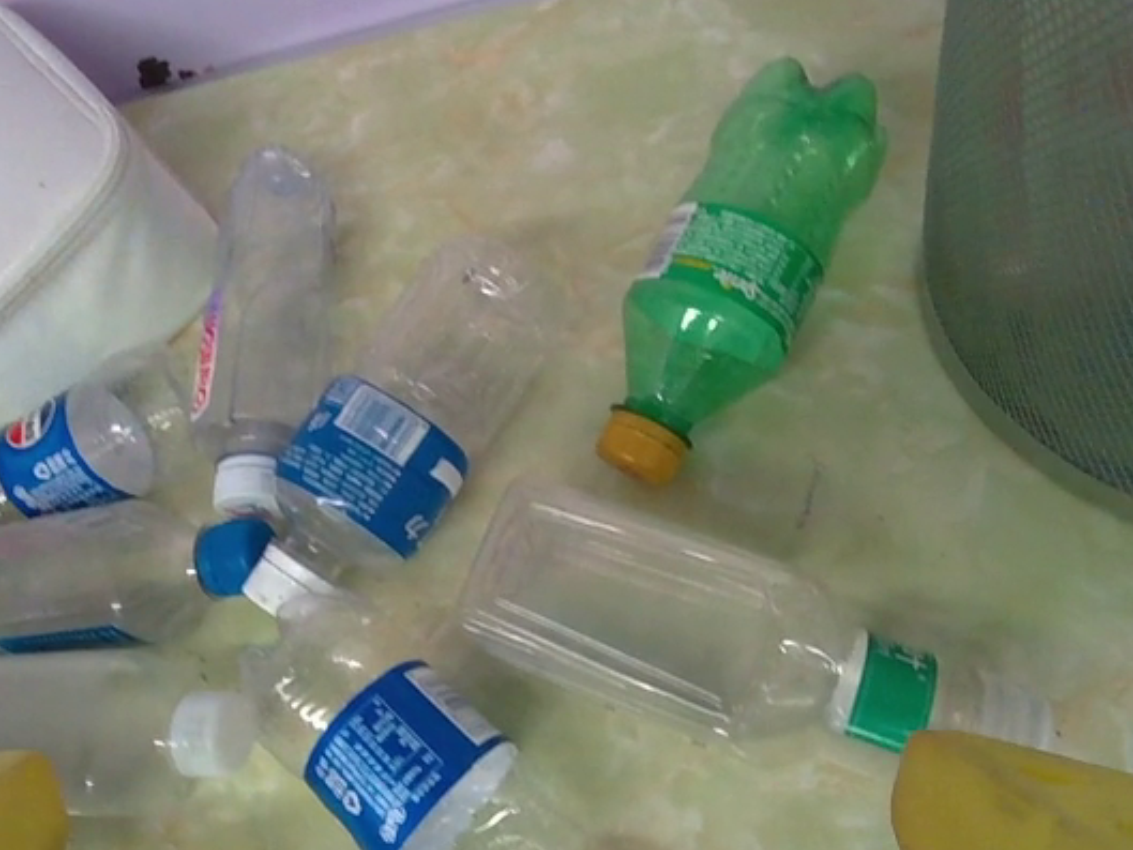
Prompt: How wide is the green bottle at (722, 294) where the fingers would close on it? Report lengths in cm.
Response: I'd estimate 5.6 cm.

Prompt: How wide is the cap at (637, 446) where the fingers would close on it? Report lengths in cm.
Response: I'd estimate 2.0 cm.

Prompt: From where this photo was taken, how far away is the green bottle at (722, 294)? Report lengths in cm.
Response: 28.1 cm.

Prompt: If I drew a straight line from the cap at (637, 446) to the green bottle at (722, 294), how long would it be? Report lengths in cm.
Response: Just about 5.9 cm.

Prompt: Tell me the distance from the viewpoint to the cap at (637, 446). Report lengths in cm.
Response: I'd say 29.2 cm.

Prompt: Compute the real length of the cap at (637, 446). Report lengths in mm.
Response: It measures roughly 29 mm.

